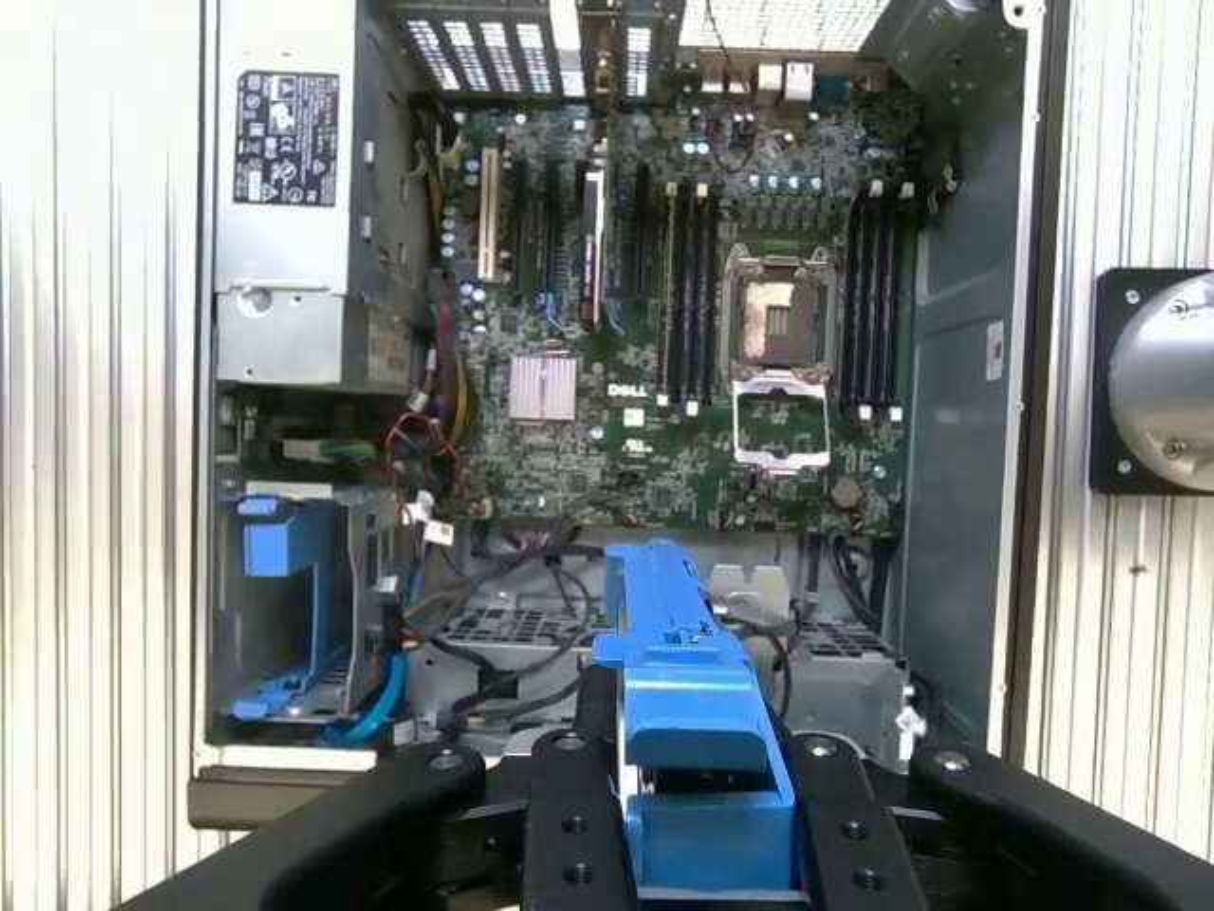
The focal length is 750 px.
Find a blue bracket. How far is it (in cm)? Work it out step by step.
Pixel: (693, 697)
Edge pixels: (625, 732), (765, 706)
Size in the image = √((765 − 625)² + (732 − 706)²) = 142 px
Actual size ≈ 2.1 cm
Depth = focal length × actual size / size in the image = 750 × 2.1 / 142 = 11.1 cm
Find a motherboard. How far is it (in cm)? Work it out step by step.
Pixel: (680, 276)
Edge pixels: (669, 529), (680, 107)
Size in the image = √((680 − 669)² + (529 − 107)²) = 422 px
Actual size ≈ 28.6 cm
Depth = focal length × actual size / size in the image = 750 × 28.6 / 422 = 50.8 cm
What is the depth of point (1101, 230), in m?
0.53
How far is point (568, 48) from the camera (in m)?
0.44
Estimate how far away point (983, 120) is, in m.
0.42
